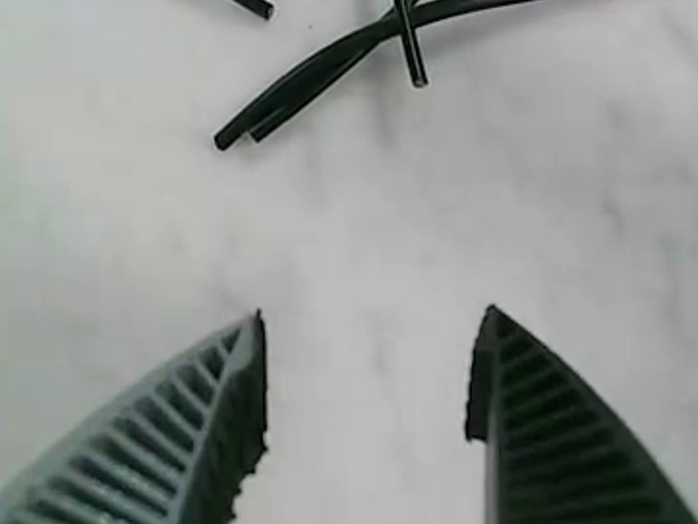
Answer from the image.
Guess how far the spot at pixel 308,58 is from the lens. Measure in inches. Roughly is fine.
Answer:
about 8 in
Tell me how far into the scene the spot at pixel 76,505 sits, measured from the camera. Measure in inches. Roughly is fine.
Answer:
about 4 in
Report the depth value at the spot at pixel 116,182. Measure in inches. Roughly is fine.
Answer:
about 8 in
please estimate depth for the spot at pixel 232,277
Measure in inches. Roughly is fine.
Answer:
about 8 in
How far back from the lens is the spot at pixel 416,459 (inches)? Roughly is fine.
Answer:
about 7 in
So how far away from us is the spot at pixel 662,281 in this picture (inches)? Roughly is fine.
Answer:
about 7 in
